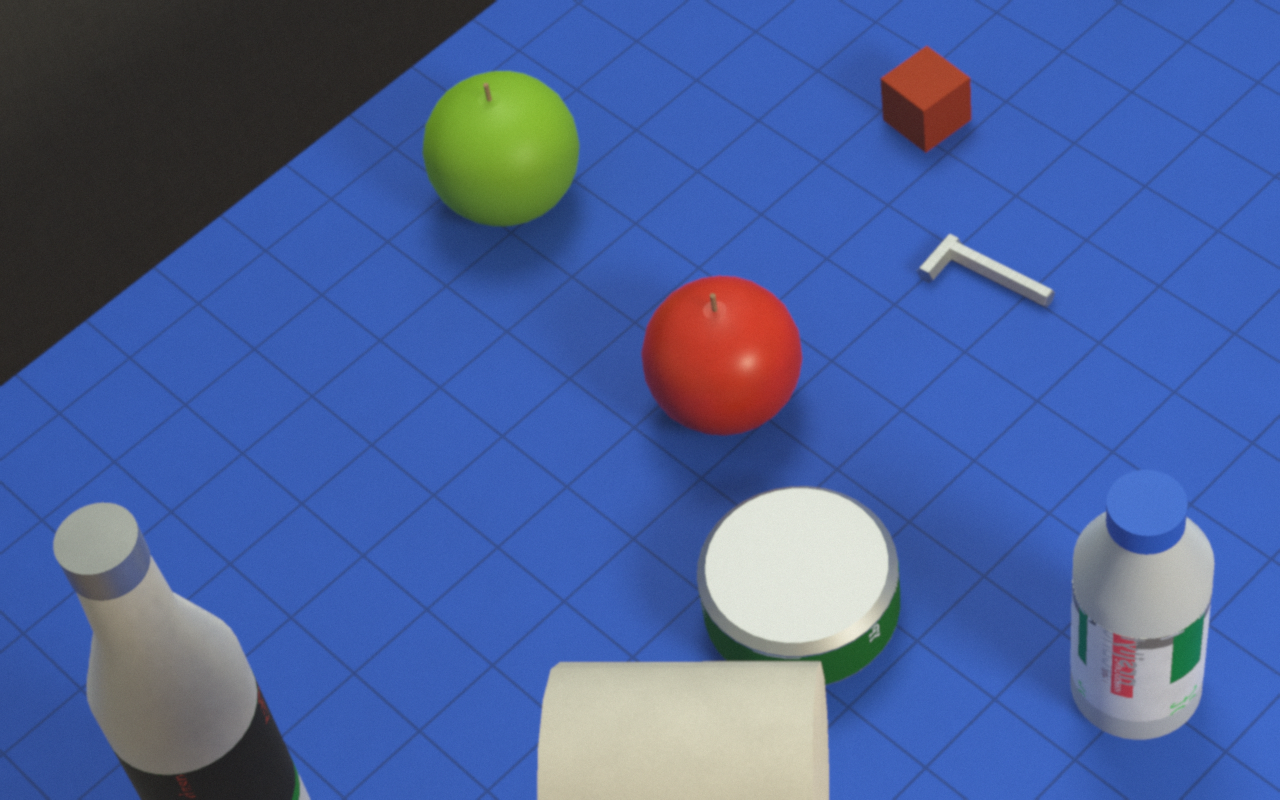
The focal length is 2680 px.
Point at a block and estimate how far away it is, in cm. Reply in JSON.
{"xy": [926, 98], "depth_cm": 127.9}
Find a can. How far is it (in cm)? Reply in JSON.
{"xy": [800, 581], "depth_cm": 112.1}
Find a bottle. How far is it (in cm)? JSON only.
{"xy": [168, 674], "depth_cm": 97.5}
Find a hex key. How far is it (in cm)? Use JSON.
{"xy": [983, 268], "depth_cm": 124.4}
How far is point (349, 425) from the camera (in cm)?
124.2
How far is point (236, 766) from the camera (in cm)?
102.1
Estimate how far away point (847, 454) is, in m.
1.20
